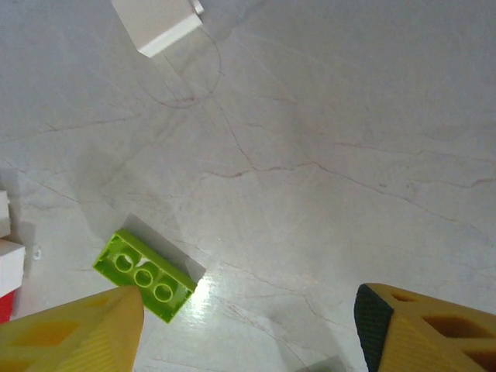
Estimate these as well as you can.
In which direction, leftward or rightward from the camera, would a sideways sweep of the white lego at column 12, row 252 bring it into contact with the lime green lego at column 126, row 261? rightward
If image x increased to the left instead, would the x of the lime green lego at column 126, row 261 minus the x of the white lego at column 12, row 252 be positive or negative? negative
